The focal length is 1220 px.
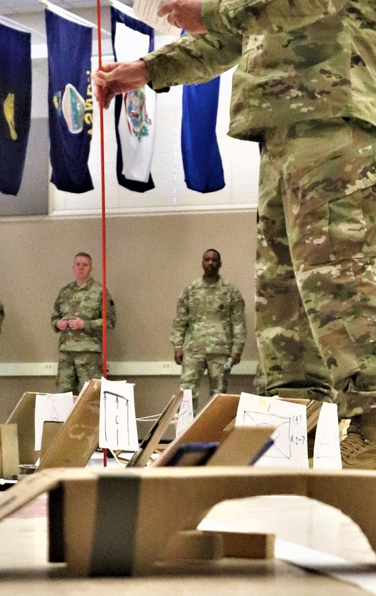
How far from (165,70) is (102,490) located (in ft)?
6.44

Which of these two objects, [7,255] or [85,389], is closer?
[85,389]

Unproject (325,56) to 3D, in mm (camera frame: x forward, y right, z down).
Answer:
(2696, 307, -537)

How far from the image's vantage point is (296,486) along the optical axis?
3.29ft

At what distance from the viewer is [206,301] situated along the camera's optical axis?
11.7 meters

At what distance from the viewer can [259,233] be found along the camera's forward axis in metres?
2.85

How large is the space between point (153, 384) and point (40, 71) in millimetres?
3571

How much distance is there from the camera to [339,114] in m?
2.67

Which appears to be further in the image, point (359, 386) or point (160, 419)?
point (359, 386)

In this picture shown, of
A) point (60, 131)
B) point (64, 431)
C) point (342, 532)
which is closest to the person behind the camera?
point (342, 532)

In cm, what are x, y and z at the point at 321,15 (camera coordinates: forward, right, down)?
(257, 28, -60)

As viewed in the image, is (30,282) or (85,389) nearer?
(85,389)

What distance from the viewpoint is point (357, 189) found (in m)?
2.66

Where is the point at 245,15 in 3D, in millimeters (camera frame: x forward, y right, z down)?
(2525, 119, -589)

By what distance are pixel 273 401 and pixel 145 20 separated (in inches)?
44.2

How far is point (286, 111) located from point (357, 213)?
28 cm

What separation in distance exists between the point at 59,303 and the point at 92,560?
1135 centimetres

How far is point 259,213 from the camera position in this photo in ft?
9.29

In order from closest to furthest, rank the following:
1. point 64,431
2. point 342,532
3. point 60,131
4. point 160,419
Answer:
point 342,532, point 160,419, point 64,431, point 60,131

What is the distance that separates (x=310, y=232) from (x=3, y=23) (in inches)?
322

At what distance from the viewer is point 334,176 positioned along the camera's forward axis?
265cm

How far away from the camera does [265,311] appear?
2.87 metres

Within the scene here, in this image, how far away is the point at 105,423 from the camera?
2.53 m
